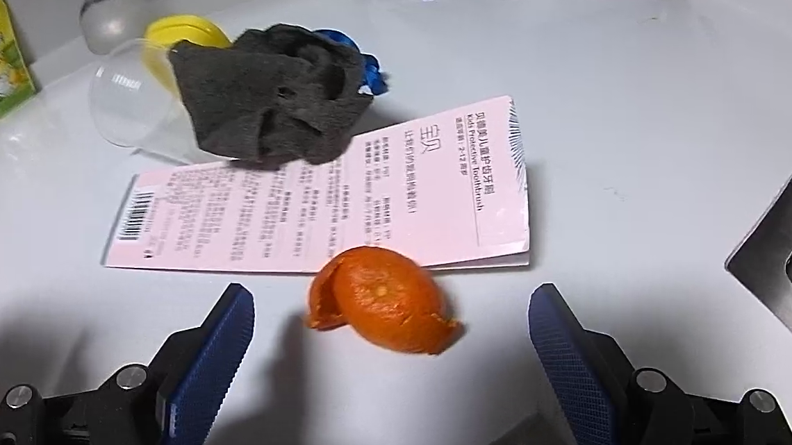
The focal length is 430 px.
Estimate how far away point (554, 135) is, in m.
0.204
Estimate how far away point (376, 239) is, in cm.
14.4
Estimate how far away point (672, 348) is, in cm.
10.8
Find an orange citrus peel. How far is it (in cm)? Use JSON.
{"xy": [385, 300], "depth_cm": 11.5}
